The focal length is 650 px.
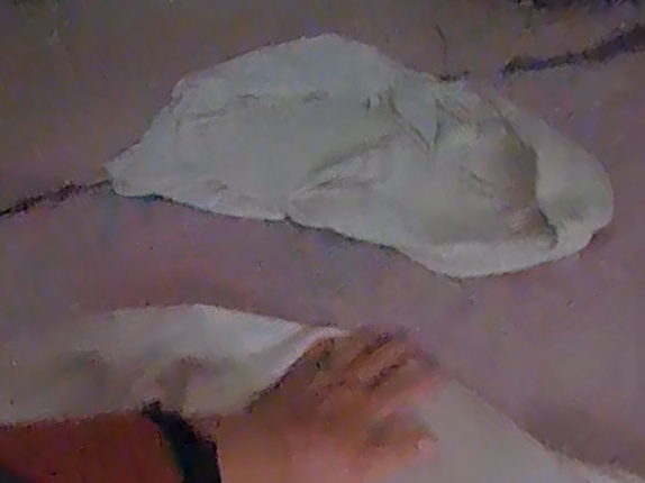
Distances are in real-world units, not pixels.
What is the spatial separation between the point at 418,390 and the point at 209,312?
175mm

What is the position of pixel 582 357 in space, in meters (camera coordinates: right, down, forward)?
(0.212, 0.095, 0.527)

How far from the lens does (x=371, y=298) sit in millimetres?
565

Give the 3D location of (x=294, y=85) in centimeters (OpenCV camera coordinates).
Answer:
(-3.5, -20.0, 83.0)

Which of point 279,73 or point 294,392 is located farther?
point 279,73

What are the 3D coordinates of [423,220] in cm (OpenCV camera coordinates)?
(10.1, -2.1, 64.7)

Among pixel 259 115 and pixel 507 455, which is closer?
pixel 507 455

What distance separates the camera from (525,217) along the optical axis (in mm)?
643

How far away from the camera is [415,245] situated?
2.013 feet

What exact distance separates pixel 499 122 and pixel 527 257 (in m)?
0.27

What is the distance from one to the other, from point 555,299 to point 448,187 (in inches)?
7.35

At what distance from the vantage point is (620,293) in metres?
0.58

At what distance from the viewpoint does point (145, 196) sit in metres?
0.73

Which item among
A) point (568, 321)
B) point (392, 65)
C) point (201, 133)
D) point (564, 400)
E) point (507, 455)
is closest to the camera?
point (507, 455)

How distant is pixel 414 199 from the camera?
679mm

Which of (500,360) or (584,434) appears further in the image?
(500,360)

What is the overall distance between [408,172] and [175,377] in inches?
14.35

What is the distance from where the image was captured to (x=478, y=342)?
0.54 m

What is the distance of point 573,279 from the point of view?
1.926ft

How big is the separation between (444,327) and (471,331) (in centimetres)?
2.3

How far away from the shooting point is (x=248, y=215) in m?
0.67

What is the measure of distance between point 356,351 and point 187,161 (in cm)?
36.1

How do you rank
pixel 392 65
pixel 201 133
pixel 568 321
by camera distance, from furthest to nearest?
pixel 392 65 → pixel 201 133 → pixel 568 321
